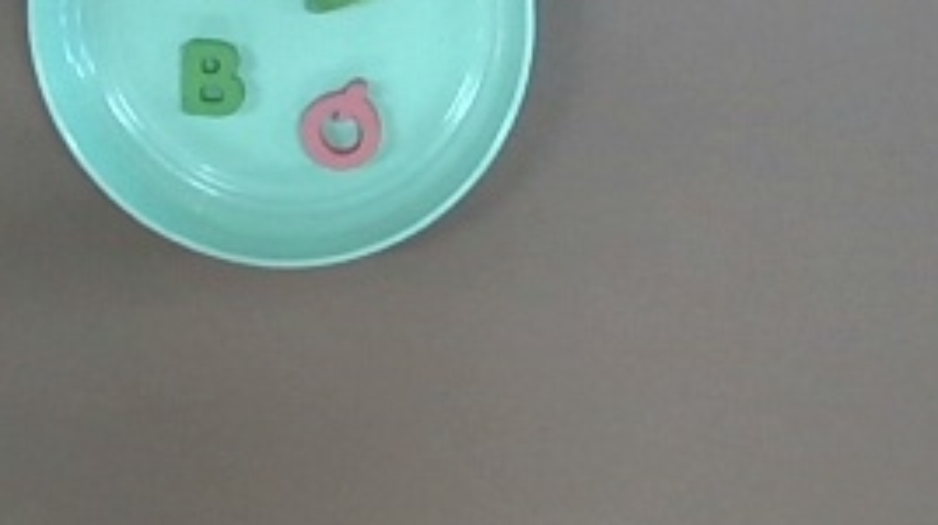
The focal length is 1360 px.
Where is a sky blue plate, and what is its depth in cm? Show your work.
Position in the image: (285, 12)
Endpoints: (29, 15), (533, 15)
Span in pixels = 533 - 29 = 504 px
Real span ≈ 19.8 cm
Distance from the camera = focal length × real span / span in pixels = 1360 × 19.8 / 504 = 53.4 cm
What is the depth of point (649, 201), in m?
0.57
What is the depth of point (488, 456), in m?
0.60
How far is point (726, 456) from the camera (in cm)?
59.5
